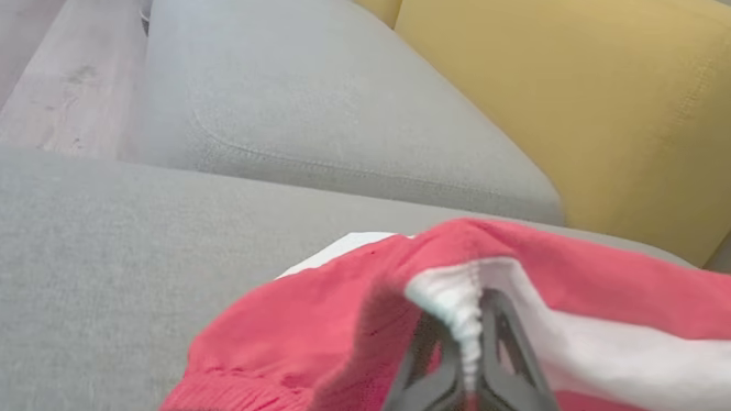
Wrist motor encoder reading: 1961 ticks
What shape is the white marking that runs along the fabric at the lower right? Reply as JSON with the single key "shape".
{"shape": "stripe"}
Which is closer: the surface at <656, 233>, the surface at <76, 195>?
The surface at <76, 195>, by the look of it.
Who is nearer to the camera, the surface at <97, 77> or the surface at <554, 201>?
I'd say the surface at <554, 201>.
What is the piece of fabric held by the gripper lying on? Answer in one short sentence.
It is lying on a grey padded seat.
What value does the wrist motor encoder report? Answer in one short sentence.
The wrist motor encoder reads 1961 ticks.
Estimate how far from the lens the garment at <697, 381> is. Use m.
Its depth is about 0.117 metres.
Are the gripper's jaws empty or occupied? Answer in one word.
Occupied
